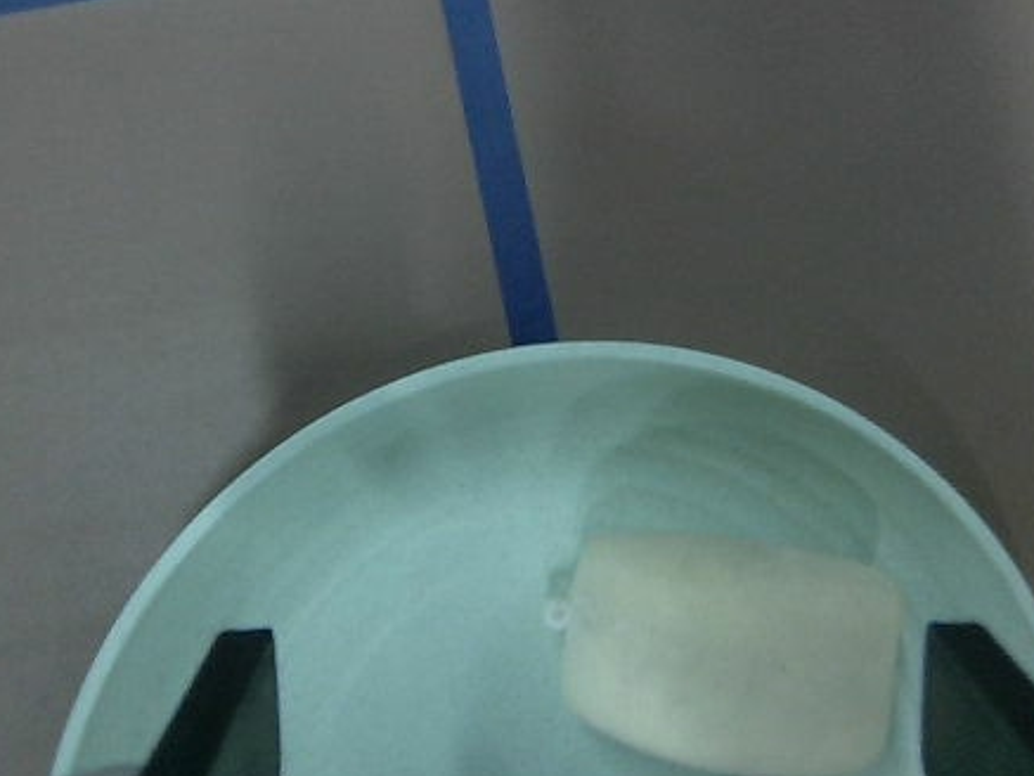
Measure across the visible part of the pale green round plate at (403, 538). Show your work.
Physical size: about 16.7 cm
Edge pixels: (143, 585), (1025, 585)
Size in pixels = 1025 - 143 = 882 px
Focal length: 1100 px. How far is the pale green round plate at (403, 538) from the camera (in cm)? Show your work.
Distance = focal length * physical size / size in pixels = 1100 * 16.7 / 882 = 20.8 cm
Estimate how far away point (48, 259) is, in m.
0.221
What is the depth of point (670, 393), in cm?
21.4
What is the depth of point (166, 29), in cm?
22.4
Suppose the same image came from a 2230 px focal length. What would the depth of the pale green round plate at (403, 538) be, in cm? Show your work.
Distance = focal length * physical size / size in pixels = 2230 * 16.7 / 882 = 42.2 cm
